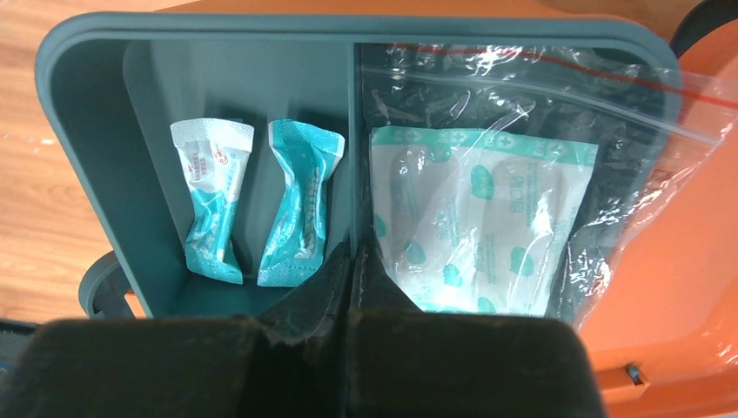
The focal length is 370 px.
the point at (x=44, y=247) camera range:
11.8 inches
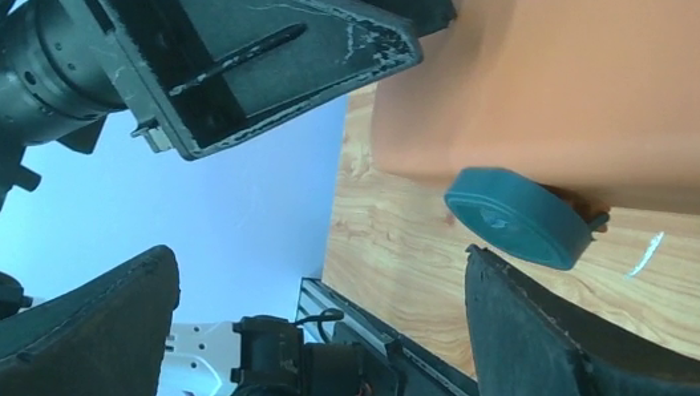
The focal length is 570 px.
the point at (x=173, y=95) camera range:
7.1 inches
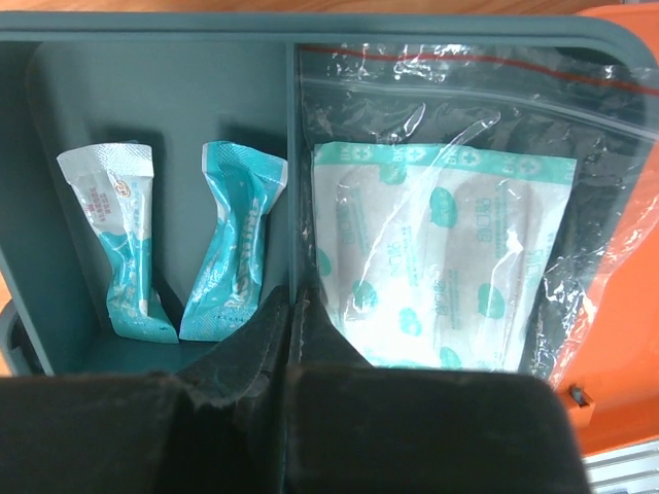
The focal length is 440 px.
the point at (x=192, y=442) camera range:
1.7 inches
